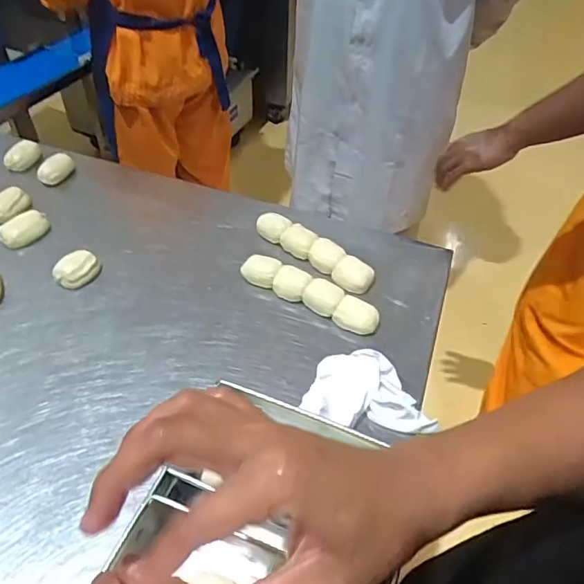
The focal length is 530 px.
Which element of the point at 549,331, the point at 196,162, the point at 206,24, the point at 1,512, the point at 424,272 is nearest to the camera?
the point at 1,512

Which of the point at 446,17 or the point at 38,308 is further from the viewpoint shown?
the point at 446,17

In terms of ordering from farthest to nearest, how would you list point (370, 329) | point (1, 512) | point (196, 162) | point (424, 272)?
1. point (196, 162)
2. point (424, 272)
3. point (370, 329)
4. point (1, 512)

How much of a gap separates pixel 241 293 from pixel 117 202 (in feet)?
0.921

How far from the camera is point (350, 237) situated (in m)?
0.800

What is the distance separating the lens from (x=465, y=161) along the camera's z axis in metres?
0.847

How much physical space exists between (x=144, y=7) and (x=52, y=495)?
108.7 centimetres

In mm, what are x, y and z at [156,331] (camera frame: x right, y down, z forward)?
(-175, 51, 679)

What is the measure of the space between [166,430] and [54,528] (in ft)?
1.264

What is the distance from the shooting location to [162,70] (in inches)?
46.85

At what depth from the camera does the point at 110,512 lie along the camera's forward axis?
0.224m

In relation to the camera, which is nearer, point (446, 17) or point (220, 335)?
point (220, 335)

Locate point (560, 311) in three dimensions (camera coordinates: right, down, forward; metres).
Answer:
(0.527, 0.039, 1.039)

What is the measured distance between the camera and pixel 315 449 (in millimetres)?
237

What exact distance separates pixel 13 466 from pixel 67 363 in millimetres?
130

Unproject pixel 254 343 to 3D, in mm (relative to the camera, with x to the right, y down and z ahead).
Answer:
(-47, 65, 668)

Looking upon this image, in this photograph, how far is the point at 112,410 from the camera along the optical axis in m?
0.601

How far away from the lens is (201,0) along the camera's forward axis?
1.276 meters

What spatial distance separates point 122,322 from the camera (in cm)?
68.8

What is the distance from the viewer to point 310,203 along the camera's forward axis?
4.517ft

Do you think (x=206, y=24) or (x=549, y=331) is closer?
(x=549, y=331)

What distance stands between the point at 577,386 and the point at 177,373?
0.436 m

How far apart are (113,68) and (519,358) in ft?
3.672
